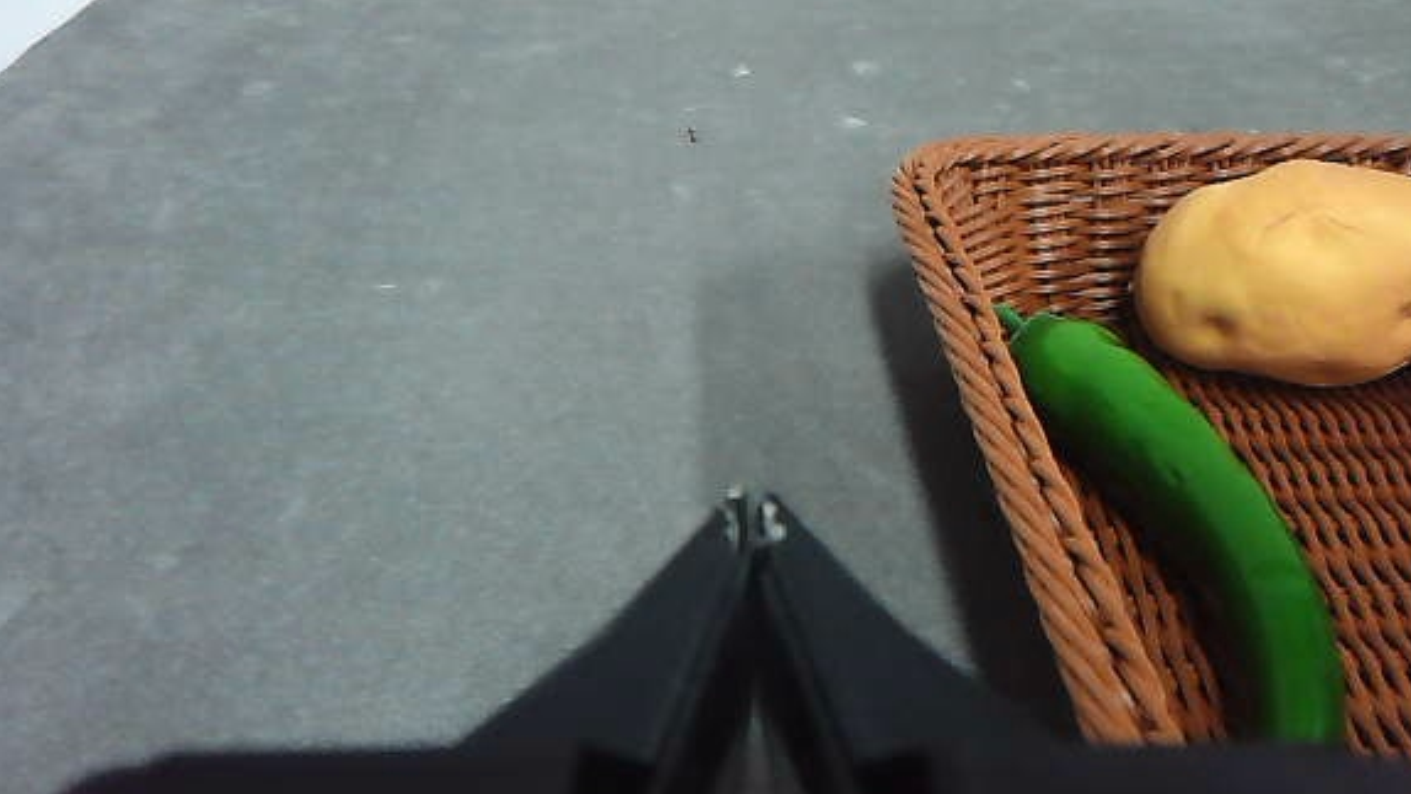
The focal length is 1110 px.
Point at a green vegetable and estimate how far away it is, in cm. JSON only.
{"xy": [1141, 441], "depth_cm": 26.8}
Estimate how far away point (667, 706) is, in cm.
8.4
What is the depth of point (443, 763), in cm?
5.6
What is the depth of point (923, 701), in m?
0.085
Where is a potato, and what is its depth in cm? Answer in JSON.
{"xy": [1316, 274], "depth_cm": 29.8}
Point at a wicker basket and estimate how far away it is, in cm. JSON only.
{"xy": [1392, 475], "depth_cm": 29.9}
